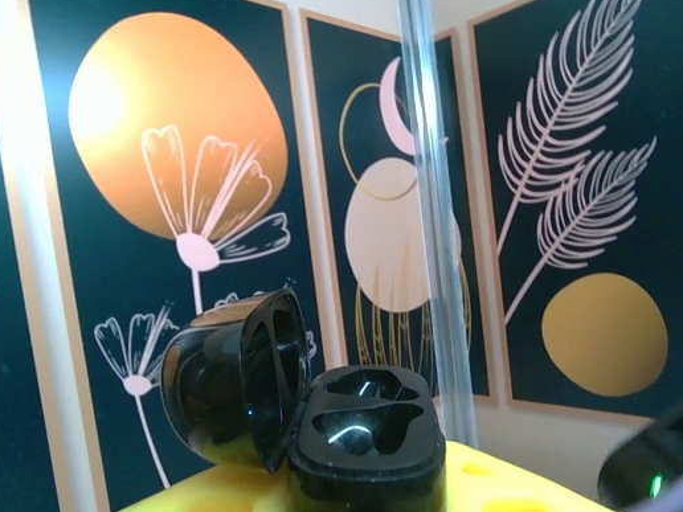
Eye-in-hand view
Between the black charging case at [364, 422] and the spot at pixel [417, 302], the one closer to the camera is the black charging case at [364, 422].
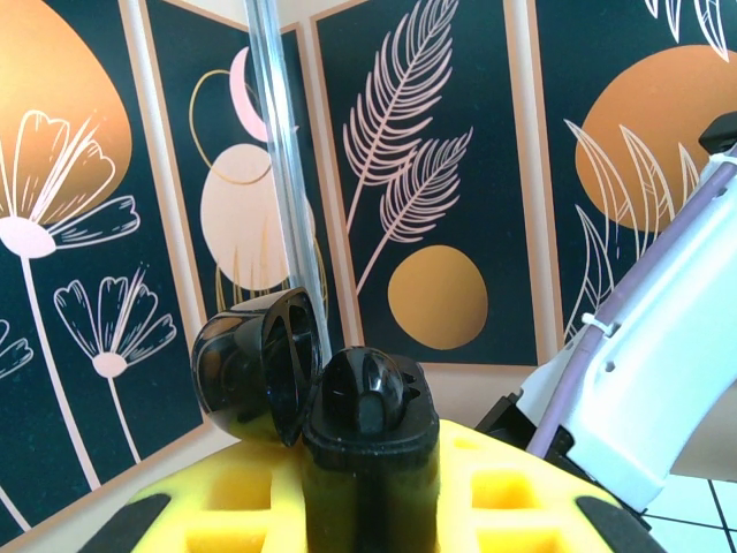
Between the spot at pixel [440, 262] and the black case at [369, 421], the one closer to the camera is the black case at [369, 421].
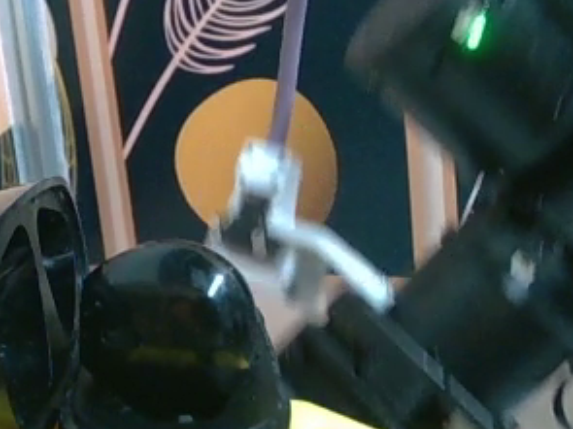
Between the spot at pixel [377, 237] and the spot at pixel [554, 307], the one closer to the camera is the spot at pixel [554, 307].
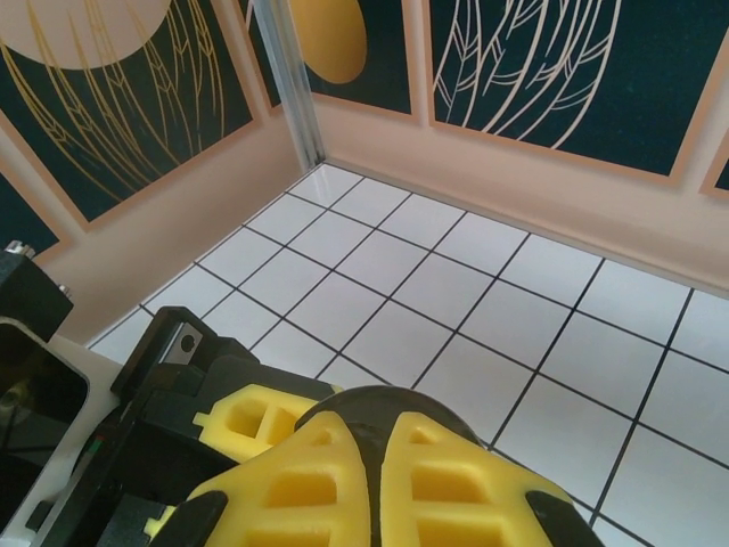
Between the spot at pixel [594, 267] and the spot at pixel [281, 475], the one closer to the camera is the spot at pixel [281, 475].
